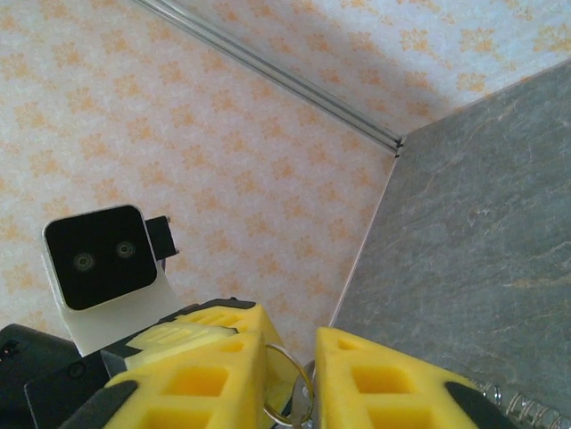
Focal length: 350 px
Of the two, point (x=129, y=193) and point (x=445, y=349), which one is farther back? Reply in plain English.
=> Of point (x=129, y=193) and point (x=445, y=349), the one sitting further away is point (x=129, y=193).
Work out how far point (x=207, y=69) is from the camera's viewpoint. Reply in plain English.
=> The depth of point (x=207, y=69) is 0.765 m.
From the camera's point of view, which is nearer: point (x=524, y=34) or point (x=242, y=283)? Reply in plain English.
=> In this photo, of point (x=524, y=34) and point (x=242, y=283), the one closer to the camera is point (x=524, y=34).
Work out how far point (x=207, y=69) is from point (x=445, y=349). Reply in plain English.
=> The Euclidean distance from point (x=207, y=69) to point (x=445, y=349) measures 0.697 m.
What's the camera's distance to point (x=496, y=380)? Reply in plain English.
=> The z-distance from the camera to point (x=496, y=380) is 0.358 m.
